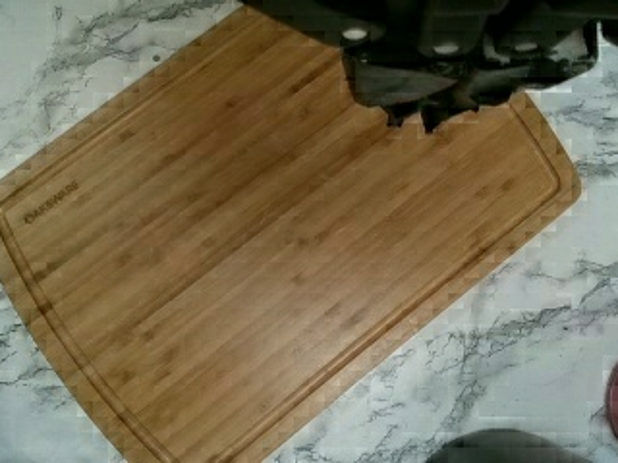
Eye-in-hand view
- point column 319, row 58 distance from viewpoint: 48.7 cm
- point column 138, row 236 observed depth: 46.4 cm
- point column 14, row 286 camera range: 46.2 cm
- point column 477, row 271 distance from lens: 46.3 cm
- depth reading for point column 45, row 438: 45.0 cm
